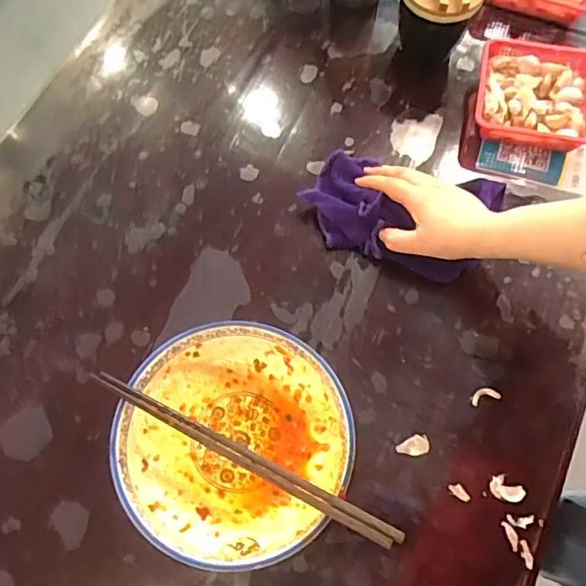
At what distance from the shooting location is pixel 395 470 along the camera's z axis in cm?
49.6

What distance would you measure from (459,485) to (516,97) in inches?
16.43

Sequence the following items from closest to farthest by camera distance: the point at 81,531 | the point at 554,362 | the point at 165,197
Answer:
1. the point at 81,531
2. the point at 554,362
3. the point at 165,197

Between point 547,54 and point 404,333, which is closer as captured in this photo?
point 404,333

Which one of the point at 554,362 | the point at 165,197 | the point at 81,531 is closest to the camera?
the point at 81,531

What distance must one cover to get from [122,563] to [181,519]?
6.7cm

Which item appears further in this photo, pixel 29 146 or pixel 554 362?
pixel 29 146

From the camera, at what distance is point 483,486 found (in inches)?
19.19

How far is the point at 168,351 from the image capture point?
474 millimetres

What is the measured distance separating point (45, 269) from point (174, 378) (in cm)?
20.2

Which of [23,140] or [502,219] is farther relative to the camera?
[23,140]

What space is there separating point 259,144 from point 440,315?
278 millimetres

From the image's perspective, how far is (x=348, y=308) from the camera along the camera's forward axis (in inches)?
21.88

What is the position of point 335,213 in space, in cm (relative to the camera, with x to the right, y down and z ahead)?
(4.4, -8.3, 56.6)

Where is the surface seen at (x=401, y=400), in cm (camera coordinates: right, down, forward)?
(10.3, 10.2, 51.9)

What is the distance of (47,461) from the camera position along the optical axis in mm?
504

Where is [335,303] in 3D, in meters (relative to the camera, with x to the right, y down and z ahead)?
(0.044, 0.011, 0.558)

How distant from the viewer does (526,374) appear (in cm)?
52.7

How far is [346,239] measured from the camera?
566 millimetres

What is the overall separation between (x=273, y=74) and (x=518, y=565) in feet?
1.866

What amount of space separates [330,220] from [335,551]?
314mm

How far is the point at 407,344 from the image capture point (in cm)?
53.8

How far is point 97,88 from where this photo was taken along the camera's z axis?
2.192ft
